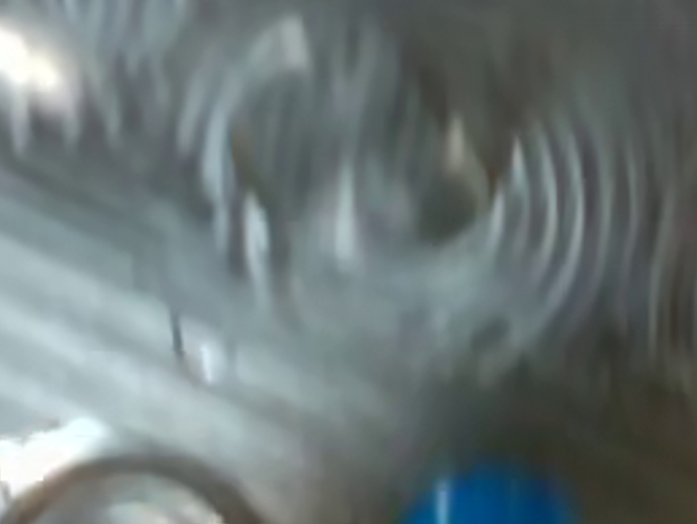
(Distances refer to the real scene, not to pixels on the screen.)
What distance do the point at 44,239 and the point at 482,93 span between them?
45 mm

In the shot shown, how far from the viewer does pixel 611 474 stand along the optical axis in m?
0.16

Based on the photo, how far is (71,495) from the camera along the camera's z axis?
0.16m

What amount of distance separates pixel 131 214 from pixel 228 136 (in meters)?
0.01

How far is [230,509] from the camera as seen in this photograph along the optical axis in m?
0.16

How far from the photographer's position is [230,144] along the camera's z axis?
161 mm

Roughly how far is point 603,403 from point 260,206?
38 mm

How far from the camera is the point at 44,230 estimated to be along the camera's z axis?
16.3 cm

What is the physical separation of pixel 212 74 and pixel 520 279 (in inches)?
1.40

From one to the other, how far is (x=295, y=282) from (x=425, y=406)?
0.02 m

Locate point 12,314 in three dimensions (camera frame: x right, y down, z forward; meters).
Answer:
(-0.033, 0.005, 0.163)

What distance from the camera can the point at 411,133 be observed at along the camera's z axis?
0.16 m

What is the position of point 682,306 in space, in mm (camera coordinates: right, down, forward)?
(32, 4, 156)

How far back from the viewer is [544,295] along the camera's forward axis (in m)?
0.16

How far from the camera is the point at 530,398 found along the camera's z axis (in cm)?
15.7

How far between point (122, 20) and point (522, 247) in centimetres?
4.4

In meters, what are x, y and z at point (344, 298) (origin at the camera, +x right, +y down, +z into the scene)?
(0.000, 0.004, 0.160)

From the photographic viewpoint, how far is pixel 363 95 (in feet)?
0.52
